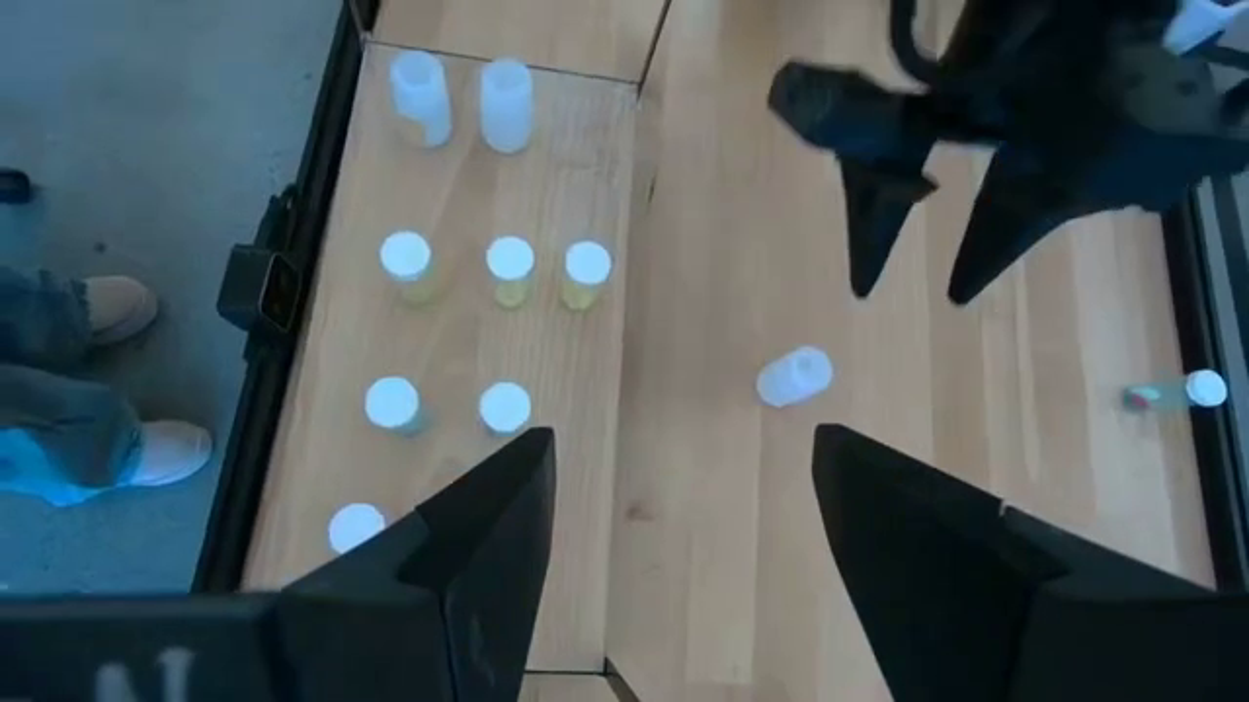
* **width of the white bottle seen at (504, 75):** 33mm
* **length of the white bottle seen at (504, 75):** 63mm
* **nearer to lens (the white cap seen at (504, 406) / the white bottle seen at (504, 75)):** the white cap
